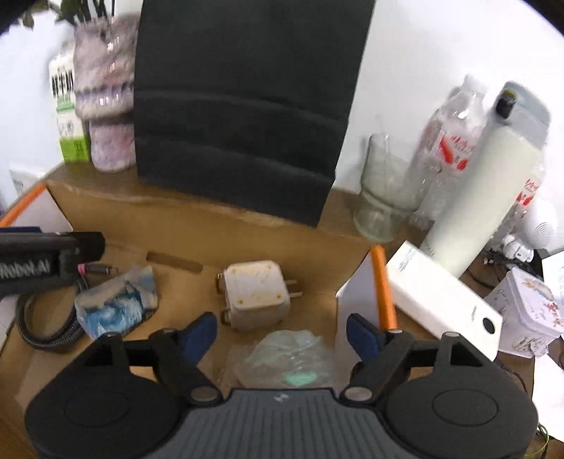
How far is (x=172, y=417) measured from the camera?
0.045 metres

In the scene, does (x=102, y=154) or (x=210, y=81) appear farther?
(x=102, y=154)

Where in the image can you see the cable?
[51, 341]

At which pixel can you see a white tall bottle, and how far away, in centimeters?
(483,198), 19.0 centimeters

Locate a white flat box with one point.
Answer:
(444, 304)

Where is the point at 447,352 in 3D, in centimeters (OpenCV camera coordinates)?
(5.5, 3.3, 7.1)

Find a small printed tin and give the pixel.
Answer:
[532, 314]

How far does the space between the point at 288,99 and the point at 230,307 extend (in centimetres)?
19.0

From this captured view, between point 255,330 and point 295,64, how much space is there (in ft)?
0.755

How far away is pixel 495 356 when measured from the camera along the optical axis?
174 millimetres

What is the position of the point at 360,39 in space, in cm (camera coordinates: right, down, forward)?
(6.4, -17.9, 15.6)

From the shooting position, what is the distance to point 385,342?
9.2 cm

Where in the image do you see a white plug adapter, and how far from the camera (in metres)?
[256, 293], 0.184 metres

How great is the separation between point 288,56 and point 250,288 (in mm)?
203

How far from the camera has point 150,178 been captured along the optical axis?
310 millimetres

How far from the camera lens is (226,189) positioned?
0.298m

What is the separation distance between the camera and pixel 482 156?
177 mm

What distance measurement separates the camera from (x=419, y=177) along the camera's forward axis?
232 mm

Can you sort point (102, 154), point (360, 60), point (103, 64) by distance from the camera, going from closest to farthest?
point (360, 60) < point (103, 64) < point (102, 154)

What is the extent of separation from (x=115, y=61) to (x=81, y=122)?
15.3 centimetres

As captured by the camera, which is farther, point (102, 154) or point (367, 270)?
point (102, 154)

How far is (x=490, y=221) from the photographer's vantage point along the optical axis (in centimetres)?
19.9

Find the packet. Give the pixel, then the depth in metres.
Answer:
[116,304], 0.172 metres
